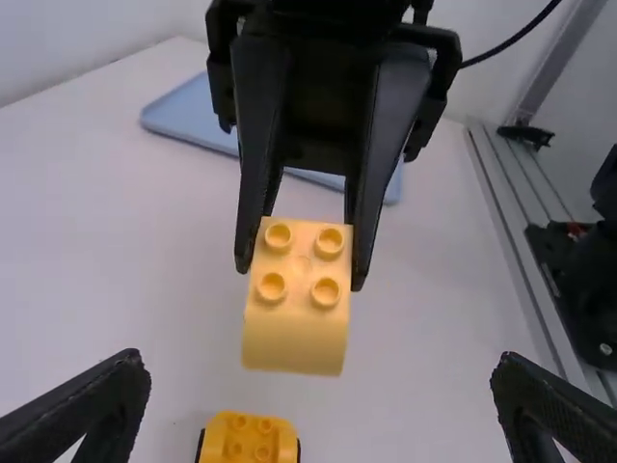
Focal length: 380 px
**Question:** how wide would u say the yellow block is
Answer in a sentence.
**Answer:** I'd put it at 0.030 meters.

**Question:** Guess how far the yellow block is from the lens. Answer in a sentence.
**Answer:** The depth is 0.111 meters.

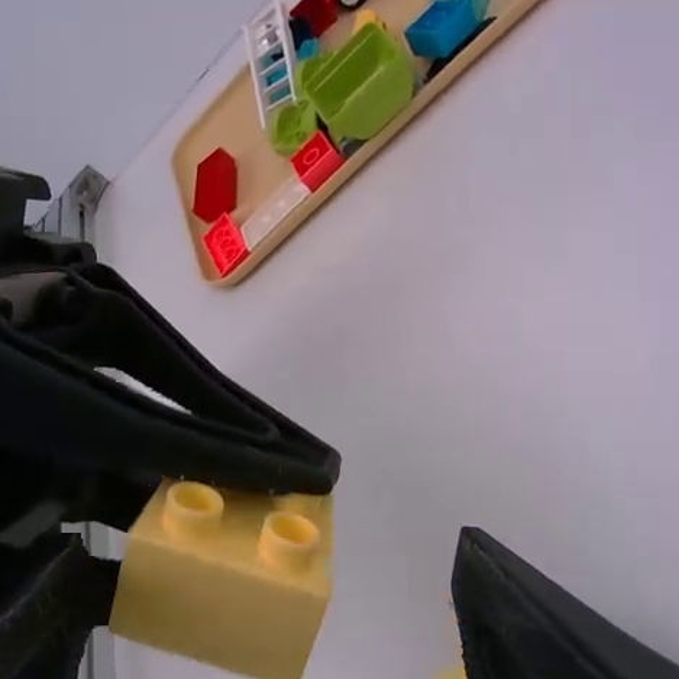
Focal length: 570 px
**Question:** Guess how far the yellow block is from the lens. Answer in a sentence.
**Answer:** The depth is 0.084 meters.

